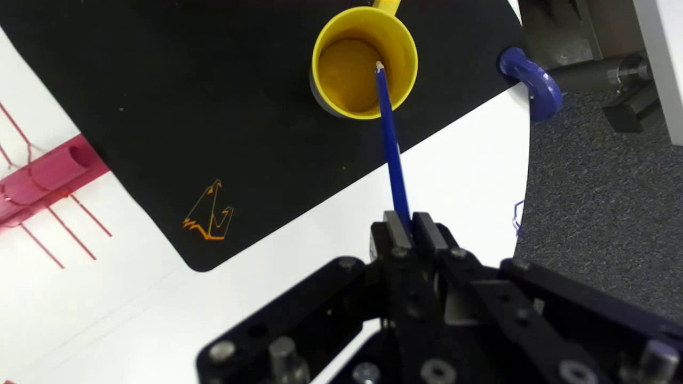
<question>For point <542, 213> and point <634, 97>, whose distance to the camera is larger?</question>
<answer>Point <542, 213></answer>
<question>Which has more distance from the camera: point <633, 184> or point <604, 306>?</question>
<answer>Point <633, 184></answer>
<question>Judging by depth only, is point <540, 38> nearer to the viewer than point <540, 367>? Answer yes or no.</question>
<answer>No</answer>
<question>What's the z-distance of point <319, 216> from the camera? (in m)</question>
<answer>0.402 metres</answer>
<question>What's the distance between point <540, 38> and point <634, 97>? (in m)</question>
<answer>0.422 metres</answer>
